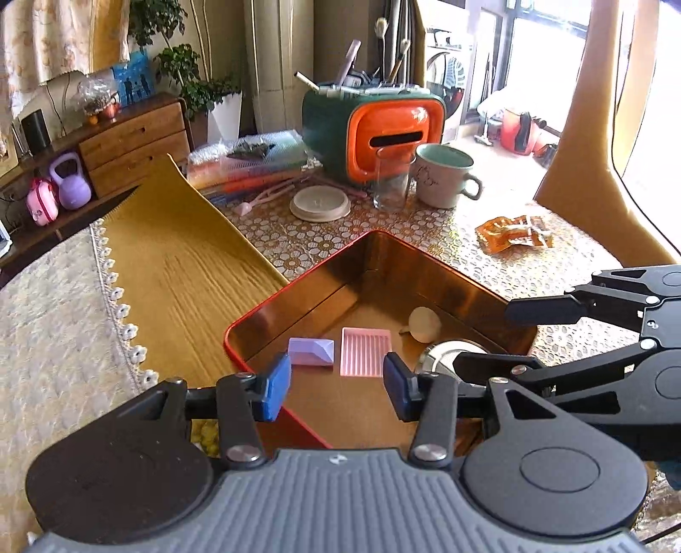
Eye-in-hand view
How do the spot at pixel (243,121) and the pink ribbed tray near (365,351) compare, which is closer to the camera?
The pink ribbed tray near (365,351)
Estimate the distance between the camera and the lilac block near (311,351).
0.25 metres
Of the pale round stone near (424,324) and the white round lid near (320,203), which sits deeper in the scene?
The white round lid
